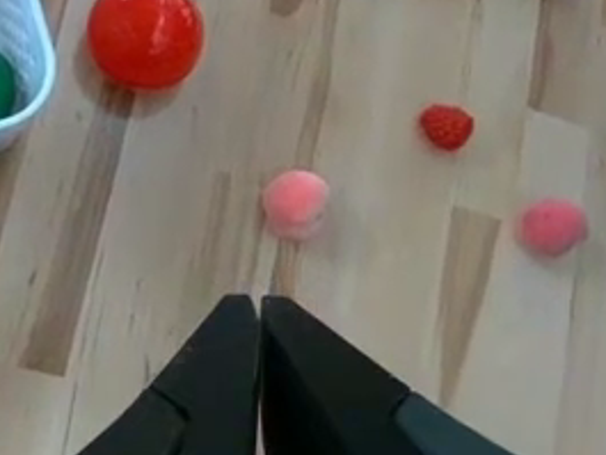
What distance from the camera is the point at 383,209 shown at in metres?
0.405

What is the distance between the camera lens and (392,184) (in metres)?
0.409

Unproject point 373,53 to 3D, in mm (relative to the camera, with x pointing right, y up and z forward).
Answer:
(38, 96, 415)

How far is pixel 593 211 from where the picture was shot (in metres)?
0.457

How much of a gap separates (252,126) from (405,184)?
91 mm

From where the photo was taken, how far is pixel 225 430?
0.066 metres

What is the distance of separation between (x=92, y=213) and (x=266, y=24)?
0.455ft

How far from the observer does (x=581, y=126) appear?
462 mm

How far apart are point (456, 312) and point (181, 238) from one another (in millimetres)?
155

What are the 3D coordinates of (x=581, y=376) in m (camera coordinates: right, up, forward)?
(0.153, -0.083, 0.439)

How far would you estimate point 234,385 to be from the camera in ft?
0.248

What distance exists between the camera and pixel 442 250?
41.6 cm

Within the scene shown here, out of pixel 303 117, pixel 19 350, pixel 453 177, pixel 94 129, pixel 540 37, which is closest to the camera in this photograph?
pixel 19 350

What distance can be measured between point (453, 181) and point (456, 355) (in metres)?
0.094

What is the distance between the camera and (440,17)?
1.427 ft

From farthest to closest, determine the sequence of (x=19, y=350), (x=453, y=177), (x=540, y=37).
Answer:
(x=540, y=37), (x=453, y=177), (x=19, y=350)

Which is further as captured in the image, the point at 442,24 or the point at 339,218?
the point at 442,24

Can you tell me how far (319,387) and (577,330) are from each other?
0.397 m

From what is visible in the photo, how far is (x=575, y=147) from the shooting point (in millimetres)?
459

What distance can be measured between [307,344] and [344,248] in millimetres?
305

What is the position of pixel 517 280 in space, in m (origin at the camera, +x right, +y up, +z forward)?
(0.117, -0.029, 0.431)

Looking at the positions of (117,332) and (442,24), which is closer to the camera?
(117,332)

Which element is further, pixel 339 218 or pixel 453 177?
pixel 453 177
